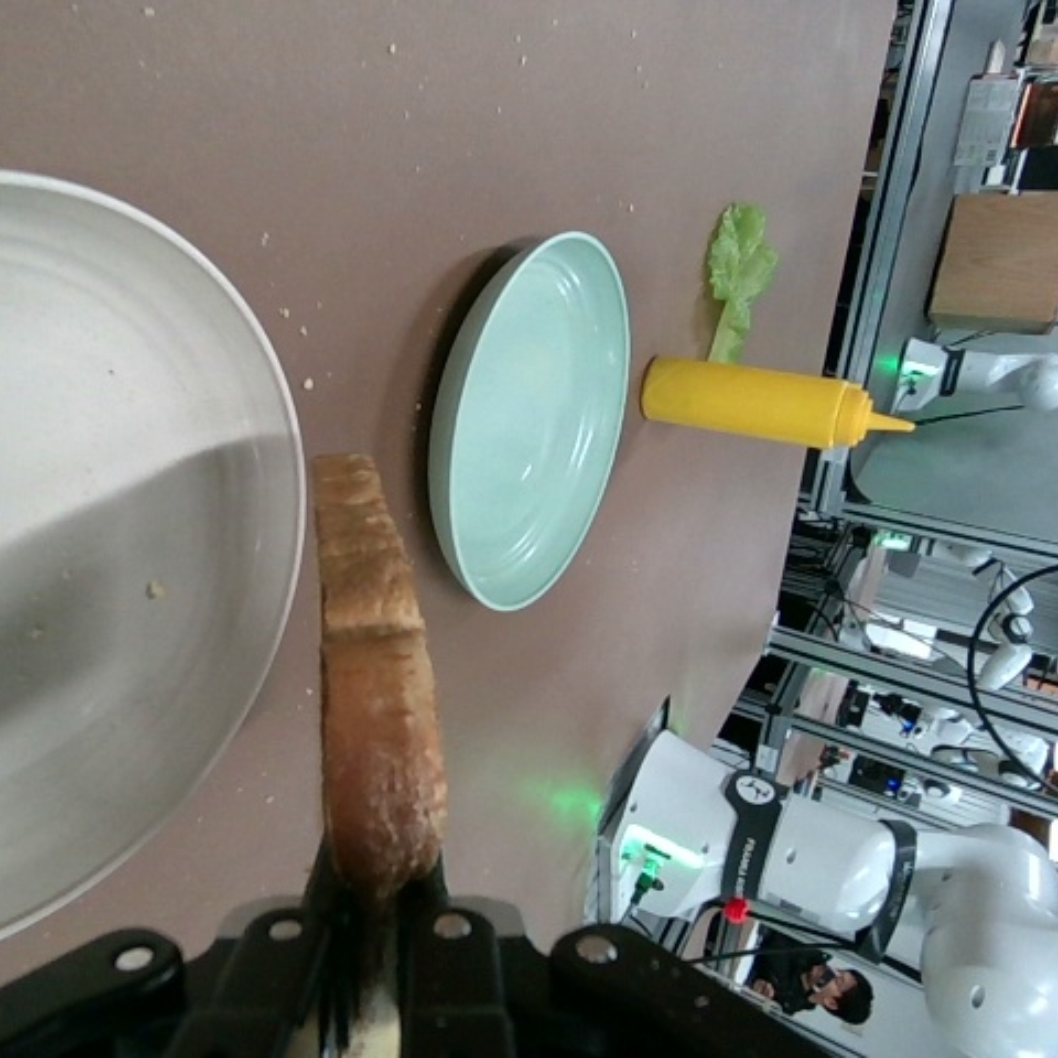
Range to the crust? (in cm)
Around 12.8cm.

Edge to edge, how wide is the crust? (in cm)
Around 1.7cm.

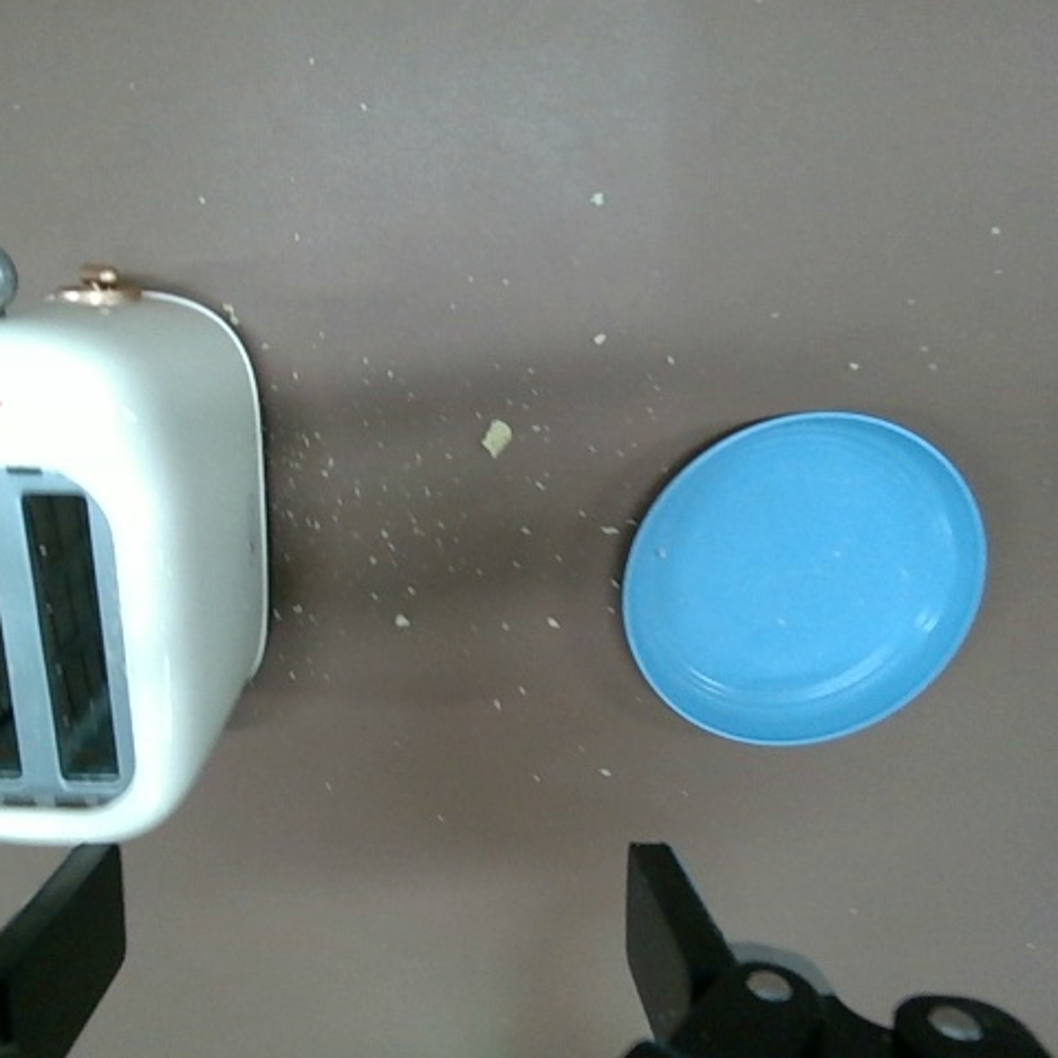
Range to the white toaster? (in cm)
Around 34.5cm.

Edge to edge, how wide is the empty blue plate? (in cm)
Around 19.8cm.

